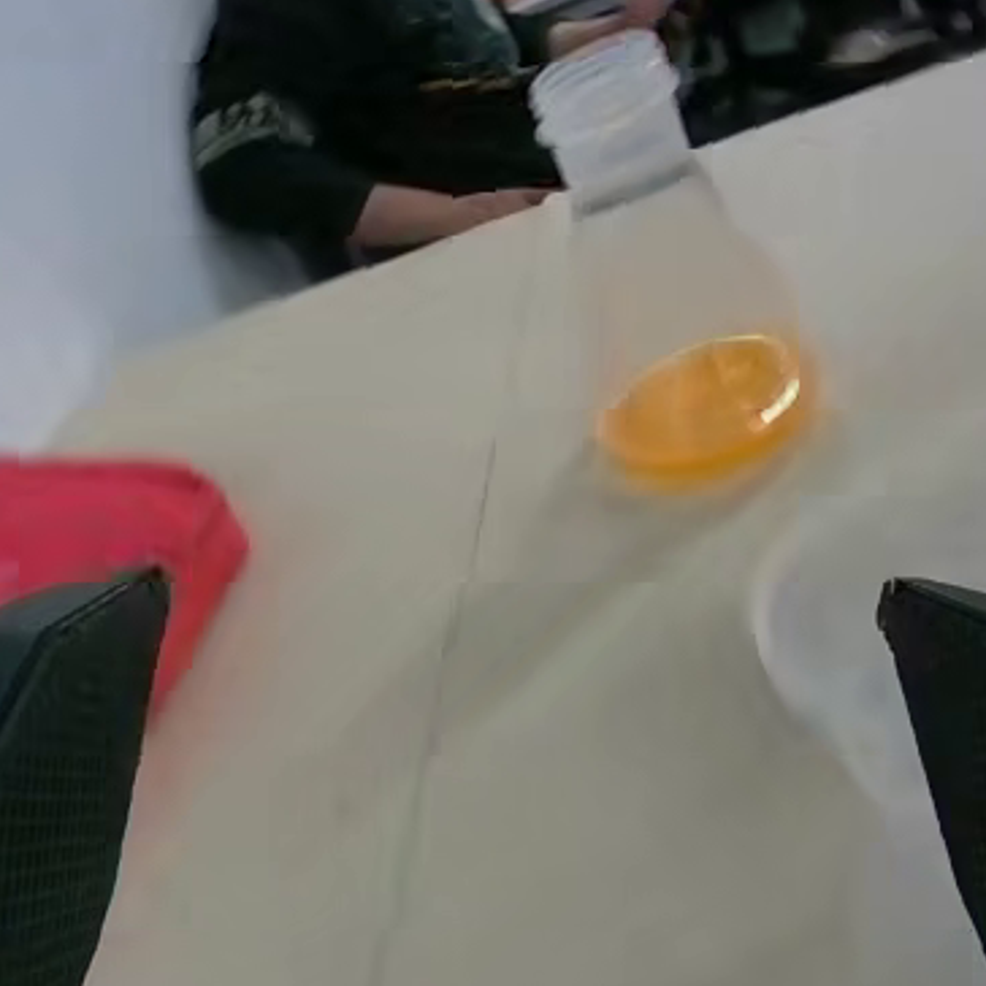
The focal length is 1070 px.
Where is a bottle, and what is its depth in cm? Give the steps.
Location: (683, 350)
Opposite edges: (633, 32), (716, 480)
Size in pixels = √((716 - 633)² + (480 - 32)²) = 456 px
Physical size ≈ 17.5 cm
Depth = focal length × physical size / size in pixels = 1070 × 17.5 / 456 = 41.1 cm
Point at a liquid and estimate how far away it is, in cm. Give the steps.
Location: (727, 402)
Opposite edges: (607, 455), (806, 369)
Size in pixels = √((806 - 607)² + (455 - 369)²) = 217 px
Physical size ≈ 9.3 cm
Depth = focal length × physical size / size in pixels = 1070 × 9.3 / 217 = 45.9 cm
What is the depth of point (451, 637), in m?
0.436
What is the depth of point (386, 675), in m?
0.434
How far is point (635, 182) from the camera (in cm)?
38.6
